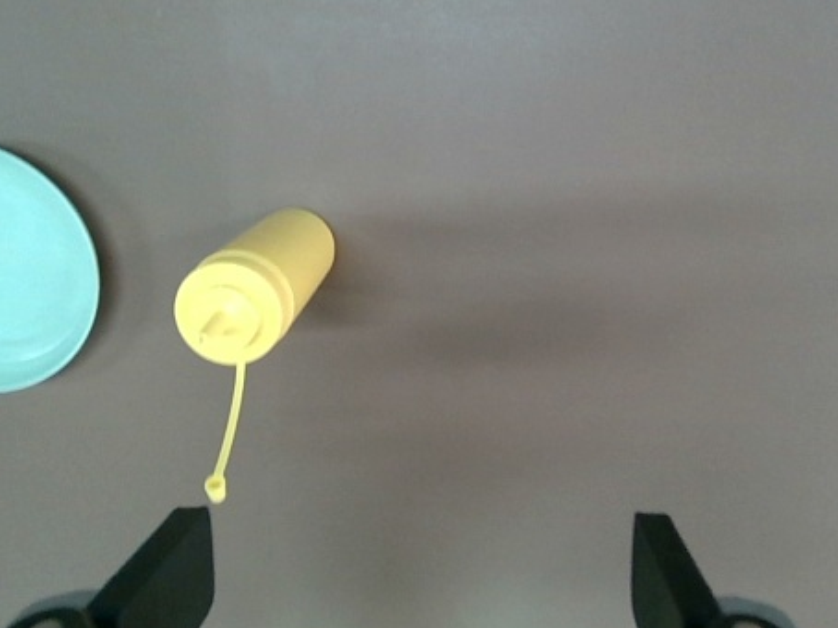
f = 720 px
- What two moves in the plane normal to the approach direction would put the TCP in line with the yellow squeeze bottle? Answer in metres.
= left 0.116; up 0.016
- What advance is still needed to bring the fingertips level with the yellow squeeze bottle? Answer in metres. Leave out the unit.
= 0.238
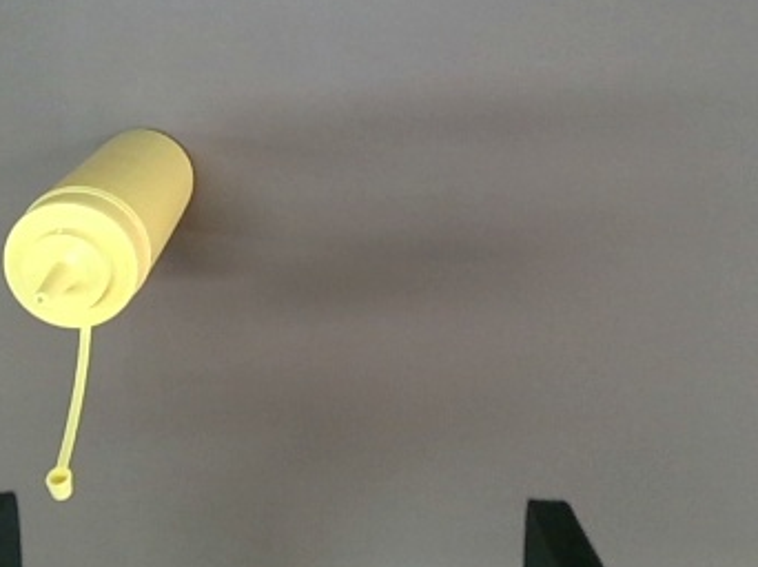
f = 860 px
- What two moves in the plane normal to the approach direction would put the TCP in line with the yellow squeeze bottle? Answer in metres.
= left 0.102; up 0.012
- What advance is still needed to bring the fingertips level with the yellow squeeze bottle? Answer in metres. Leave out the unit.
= 0.220
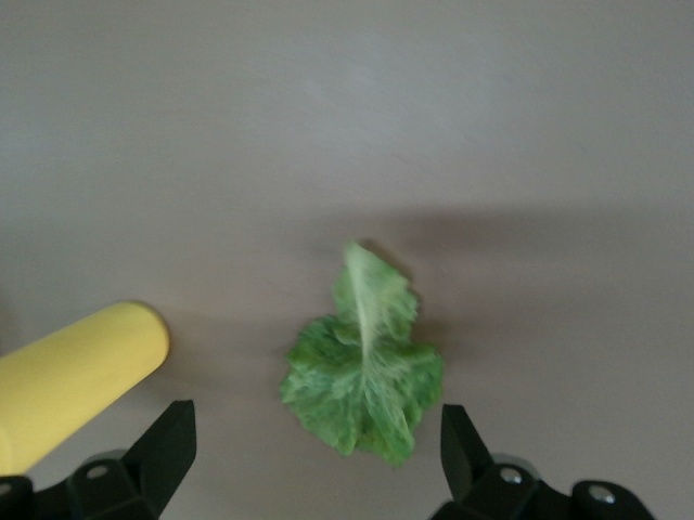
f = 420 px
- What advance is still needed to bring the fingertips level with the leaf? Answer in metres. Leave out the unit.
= 0.139
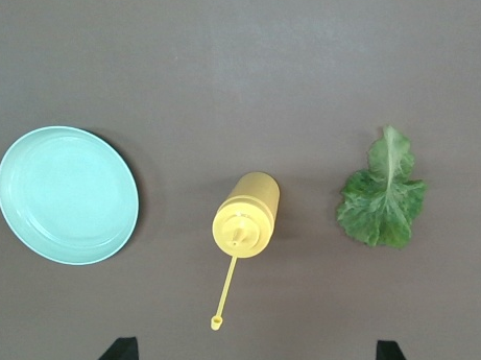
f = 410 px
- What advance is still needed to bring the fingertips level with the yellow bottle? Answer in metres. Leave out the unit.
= 0.249
